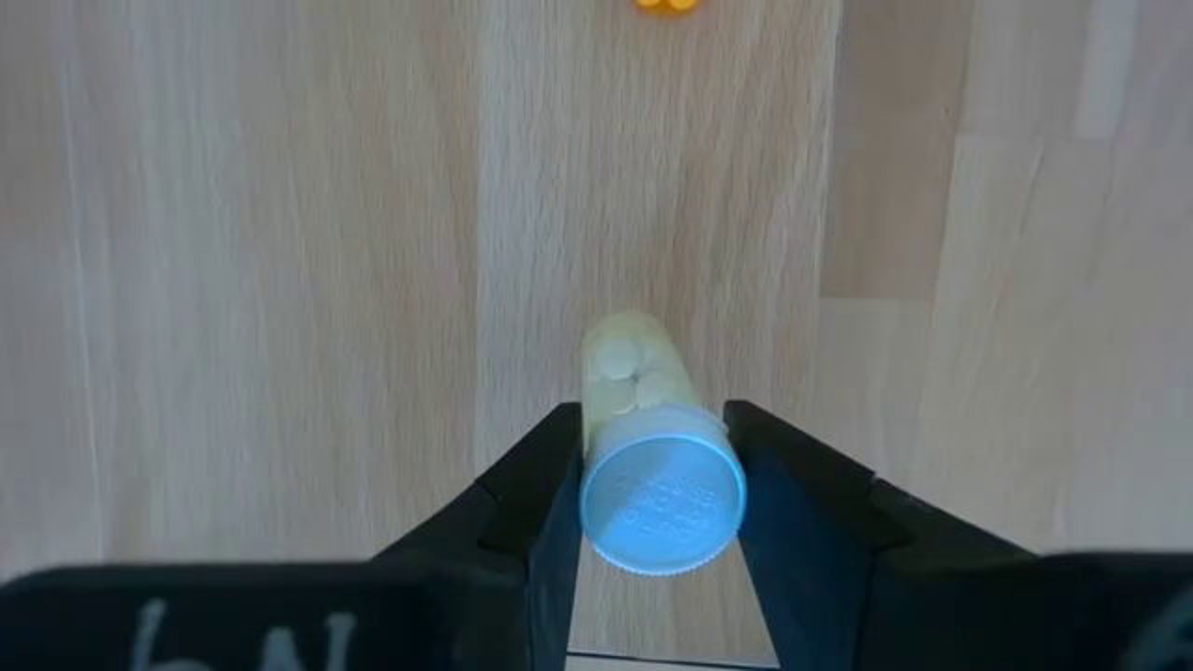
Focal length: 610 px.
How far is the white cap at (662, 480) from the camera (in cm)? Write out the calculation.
Physical size ≈ 2.6 cm
Edge pixels: (662, 407), (662, 575)
Size in the image = 575 − 407 = 168 px
Distance = focal length × physical size / size in the image = 610 × 2.6 / 168 = 9.4 cm
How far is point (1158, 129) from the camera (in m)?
0.183
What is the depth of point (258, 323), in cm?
16.7
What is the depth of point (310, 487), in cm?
17.1
